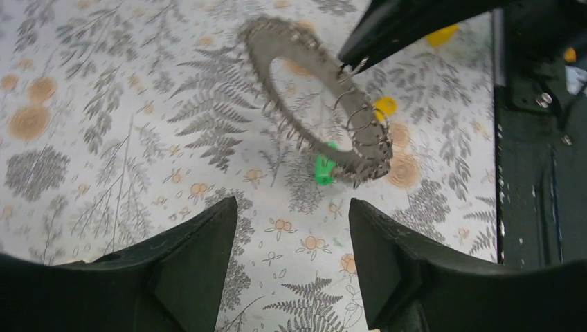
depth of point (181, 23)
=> About 365 mm
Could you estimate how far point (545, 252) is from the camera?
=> About 311 mm
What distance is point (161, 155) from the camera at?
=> About 321 mm
